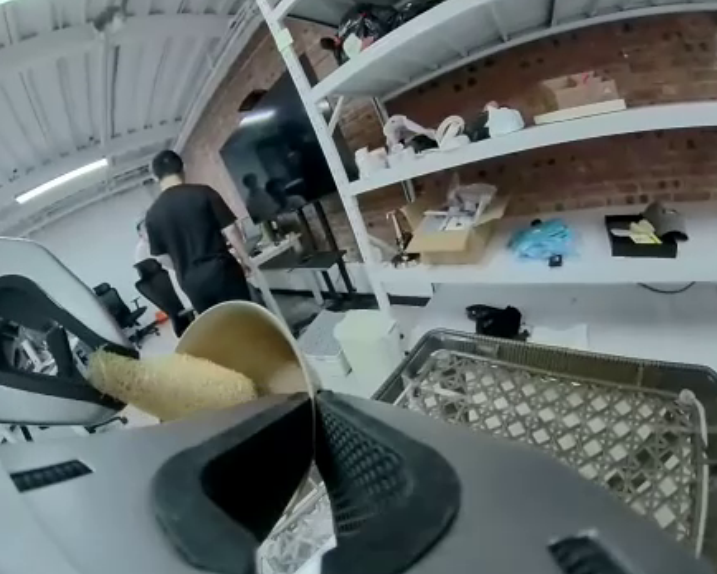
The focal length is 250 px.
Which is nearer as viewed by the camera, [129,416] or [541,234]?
[541,234]

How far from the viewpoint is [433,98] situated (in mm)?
1095

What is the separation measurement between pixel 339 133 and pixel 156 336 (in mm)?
4053

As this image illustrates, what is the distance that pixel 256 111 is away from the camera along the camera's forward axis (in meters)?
1.191

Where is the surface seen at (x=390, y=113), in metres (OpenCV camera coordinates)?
(0.214, -0.982, 1.251)

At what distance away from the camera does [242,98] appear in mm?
1741

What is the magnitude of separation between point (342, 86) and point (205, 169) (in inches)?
113.35

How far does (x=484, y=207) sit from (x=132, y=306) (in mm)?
5010

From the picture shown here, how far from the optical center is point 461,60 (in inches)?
33.67

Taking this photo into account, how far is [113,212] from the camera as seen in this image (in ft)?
9.606

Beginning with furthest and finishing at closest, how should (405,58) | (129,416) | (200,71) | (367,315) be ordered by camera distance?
1. (200,71)
2. (129,416)
3. (367,315)
4. (405,58)

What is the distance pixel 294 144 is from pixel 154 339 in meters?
3.708

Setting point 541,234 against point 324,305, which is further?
point 324,305

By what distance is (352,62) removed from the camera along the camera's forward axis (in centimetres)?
65.2

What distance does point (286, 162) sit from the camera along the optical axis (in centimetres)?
130.3

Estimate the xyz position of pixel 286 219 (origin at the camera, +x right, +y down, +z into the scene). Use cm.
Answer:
(-66.8, -64.0, 222.4)

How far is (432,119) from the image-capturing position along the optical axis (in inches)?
45.79
